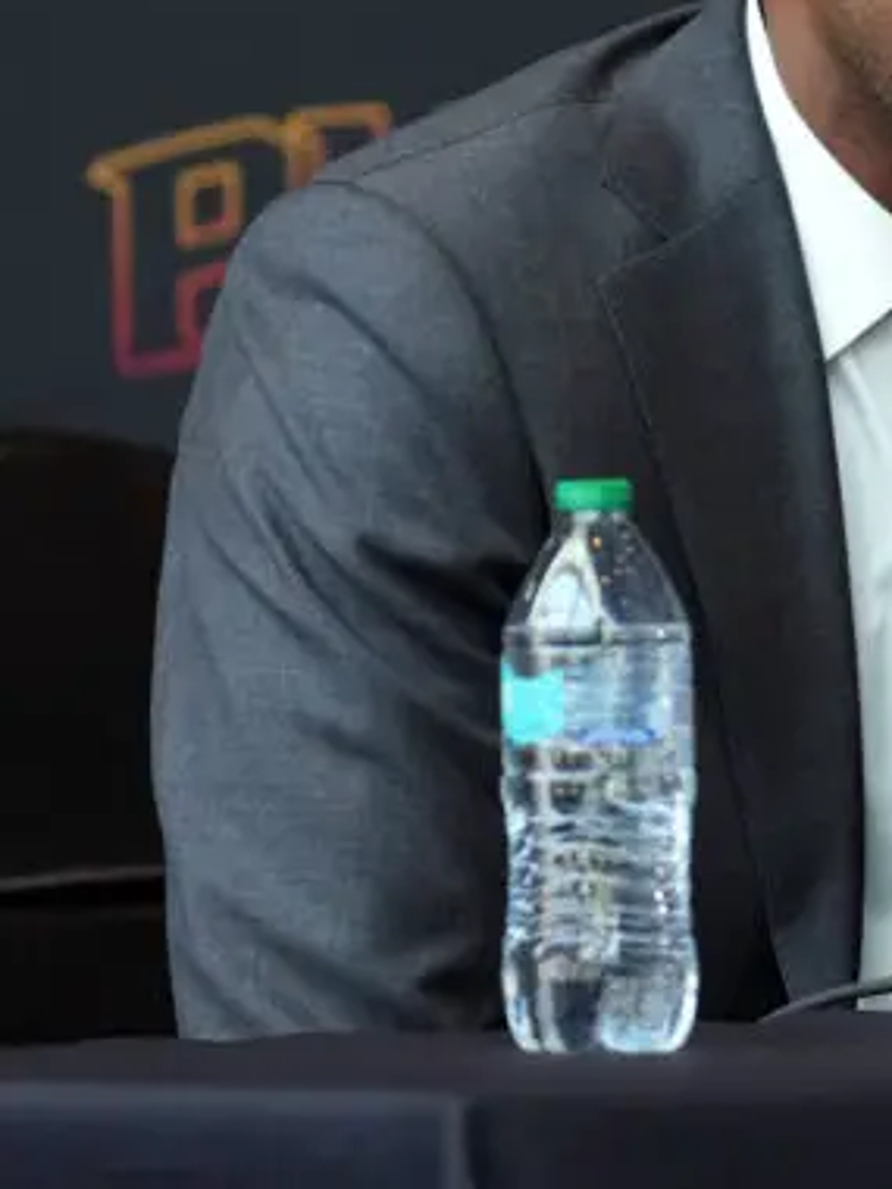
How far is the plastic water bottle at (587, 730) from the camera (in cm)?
686.1
